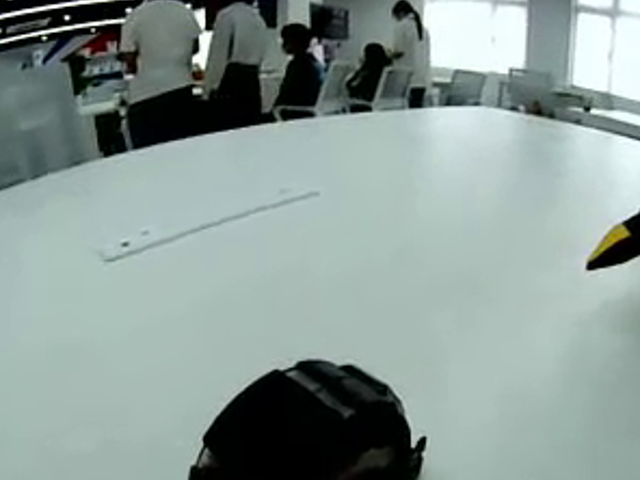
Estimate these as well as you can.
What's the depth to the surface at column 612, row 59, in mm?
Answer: It's roughly 4425 millimetres from the lens.
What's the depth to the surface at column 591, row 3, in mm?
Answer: It's roughly 4427 millimetres from the lens.
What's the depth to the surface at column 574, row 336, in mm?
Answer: It's roughly 301 millimetres from the lens.
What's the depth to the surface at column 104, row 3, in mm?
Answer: It's roughly 5914 millimetres from the lens.
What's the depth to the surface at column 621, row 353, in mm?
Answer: It's roughly 276 millimetres from the lens.
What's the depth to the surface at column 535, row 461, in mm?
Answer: It's roughly 200 millimetres from the lens.
